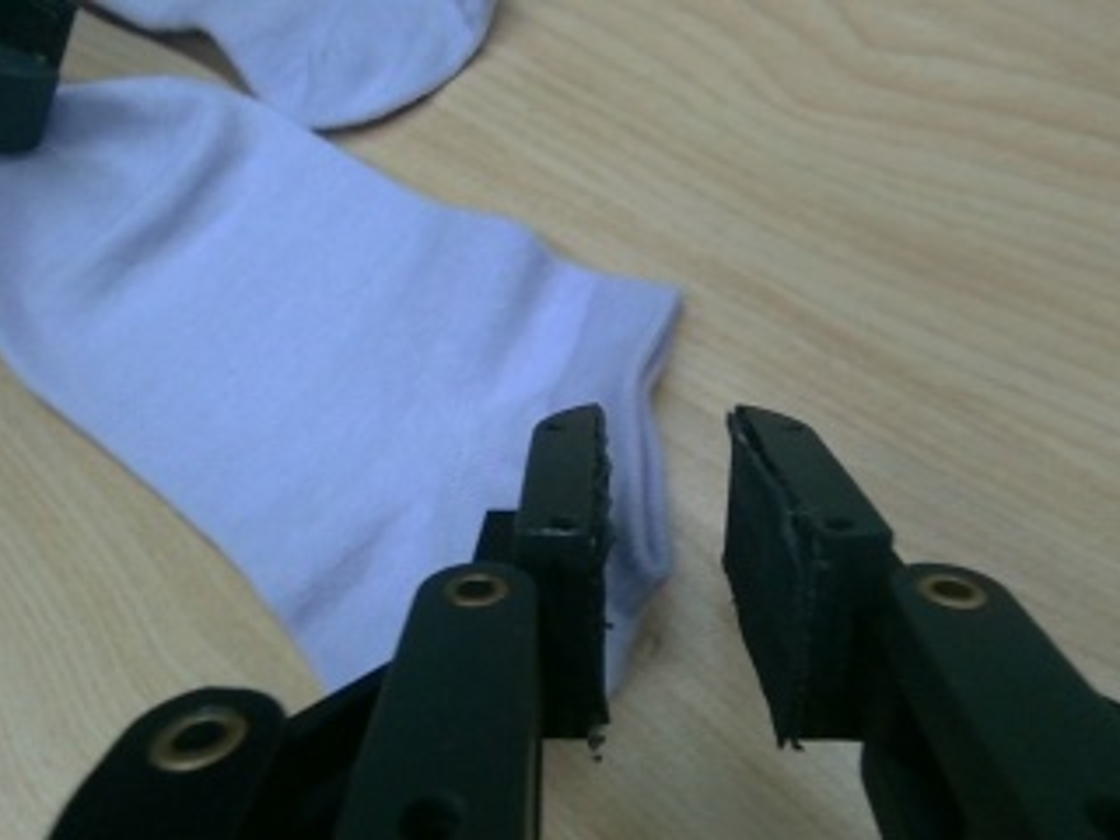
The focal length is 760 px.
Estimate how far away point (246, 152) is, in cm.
17.5
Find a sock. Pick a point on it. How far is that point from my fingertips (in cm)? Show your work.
Where the fingertips would meet: pixel (660, 478), depth ≈ 11.2 cm
Sock: pixel (309, 337), depth ≈ 15.3 cm
Ahead = object depth - fingertip depth = 15.3 - 11.2 = 4.1 cm
Right of the fingertips ≈ -6.7 cm
Down from the fingertips ≈ -2.5 cm
Distance = sqrt(ahead^2 + right^2 + down^2) = sqrt(4.1^2 + (-6.7)^2 + (-2.5)^2) = 8.2 cm
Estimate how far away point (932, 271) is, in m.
0.15
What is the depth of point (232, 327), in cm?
15.8
